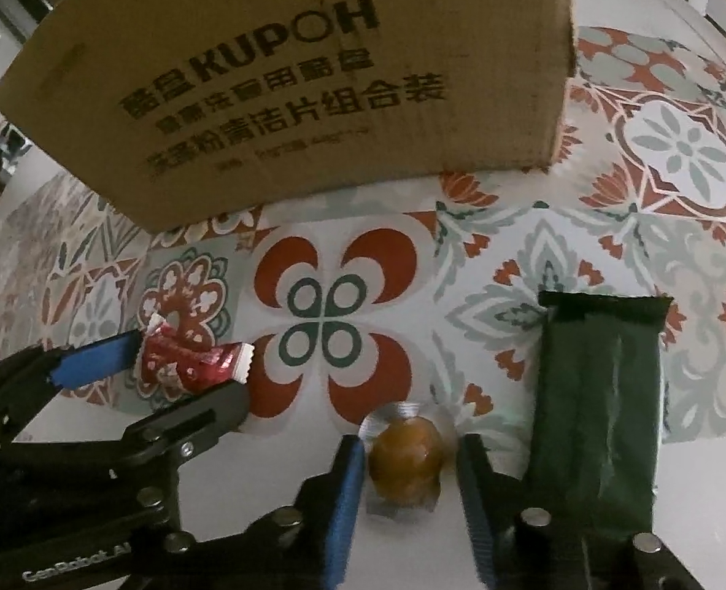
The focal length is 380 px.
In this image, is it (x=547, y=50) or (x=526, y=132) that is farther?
(x=526, y=132)

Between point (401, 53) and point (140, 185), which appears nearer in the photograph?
point (401, 53)

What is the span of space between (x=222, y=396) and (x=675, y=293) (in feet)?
0.590

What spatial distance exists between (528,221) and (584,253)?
0.027m

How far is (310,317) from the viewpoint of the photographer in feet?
0.515

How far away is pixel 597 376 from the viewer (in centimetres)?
10.4

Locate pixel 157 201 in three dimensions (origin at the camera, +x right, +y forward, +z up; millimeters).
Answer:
(-112, 180, 53)

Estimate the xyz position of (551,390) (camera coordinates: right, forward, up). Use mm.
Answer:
(60, 108, -30)

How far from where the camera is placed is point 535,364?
0.122 metres

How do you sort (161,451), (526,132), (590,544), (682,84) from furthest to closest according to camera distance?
(682,84), (526,132), (161,451), (590,544)

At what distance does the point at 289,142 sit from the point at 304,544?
141 millimetres

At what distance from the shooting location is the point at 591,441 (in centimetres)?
9.6

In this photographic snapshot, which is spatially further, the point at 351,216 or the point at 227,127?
the point at 351,216

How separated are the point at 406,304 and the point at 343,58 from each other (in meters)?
0.094

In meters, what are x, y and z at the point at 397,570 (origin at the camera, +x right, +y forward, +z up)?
(0.010, 0.107, -0.095)

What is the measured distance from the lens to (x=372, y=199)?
0.172m

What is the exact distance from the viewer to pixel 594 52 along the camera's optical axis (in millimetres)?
180

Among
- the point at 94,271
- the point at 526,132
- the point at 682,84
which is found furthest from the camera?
the point at 94,271

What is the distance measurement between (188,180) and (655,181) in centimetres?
22.3

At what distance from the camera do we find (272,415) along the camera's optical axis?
5.71 inches

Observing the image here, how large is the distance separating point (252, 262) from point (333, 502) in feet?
0.419

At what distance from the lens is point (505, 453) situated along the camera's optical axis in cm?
11.3

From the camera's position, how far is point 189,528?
137mm
